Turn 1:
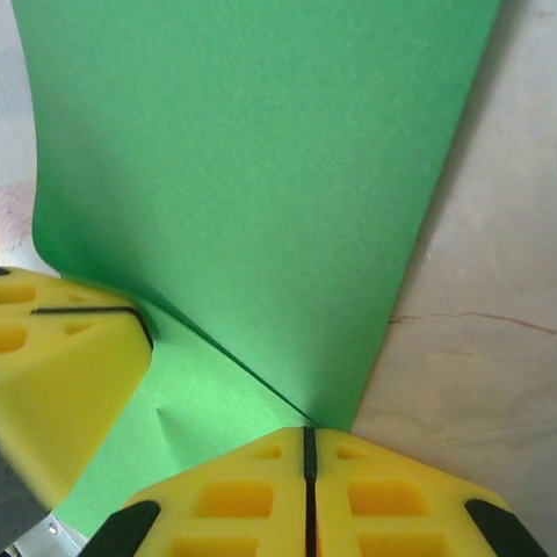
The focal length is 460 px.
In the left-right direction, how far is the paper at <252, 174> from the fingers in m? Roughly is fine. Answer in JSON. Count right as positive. {"right_m": -0.01}
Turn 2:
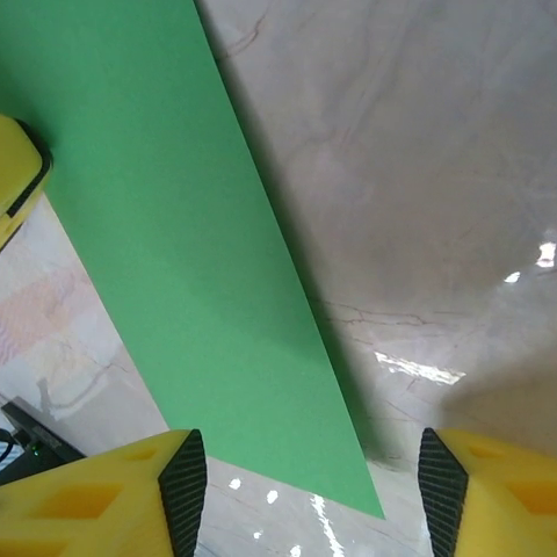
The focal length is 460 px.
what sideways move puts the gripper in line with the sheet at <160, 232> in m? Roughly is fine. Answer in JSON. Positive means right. {"right_m": -0.04}
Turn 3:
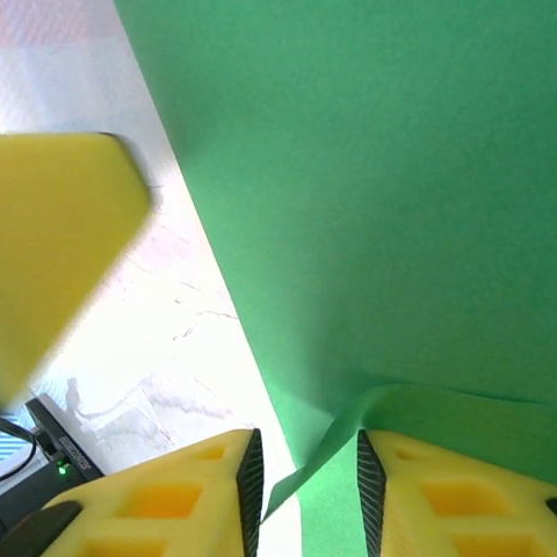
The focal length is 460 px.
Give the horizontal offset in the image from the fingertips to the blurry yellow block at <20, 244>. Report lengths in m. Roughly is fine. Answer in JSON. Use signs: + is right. {"right_m": -0.04}
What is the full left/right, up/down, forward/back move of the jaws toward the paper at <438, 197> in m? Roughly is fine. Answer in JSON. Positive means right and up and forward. {"right_m": 0.02, "up_m": 0.06, "forward_m": -0.01}
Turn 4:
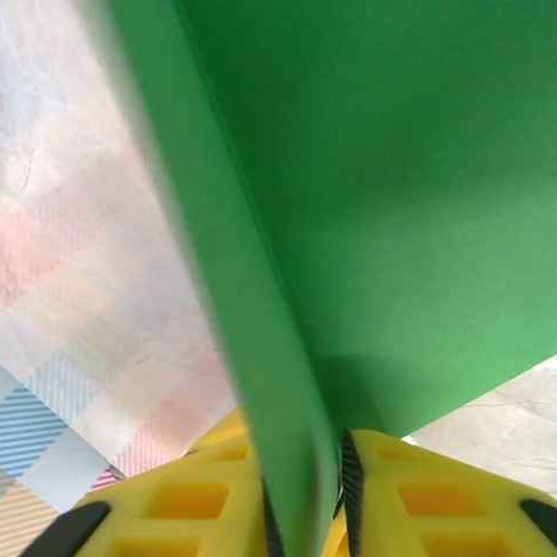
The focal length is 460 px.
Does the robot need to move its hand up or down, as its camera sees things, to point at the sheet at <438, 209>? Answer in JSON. {"answer": "up"}
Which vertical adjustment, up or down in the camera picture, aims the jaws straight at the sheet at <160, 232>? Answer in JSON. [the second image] {"answer": "up"}
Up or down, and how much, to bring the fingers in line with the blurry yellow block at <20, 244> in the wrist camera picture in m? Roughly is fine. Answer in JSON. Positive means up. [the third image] {"up_m": 0.05}
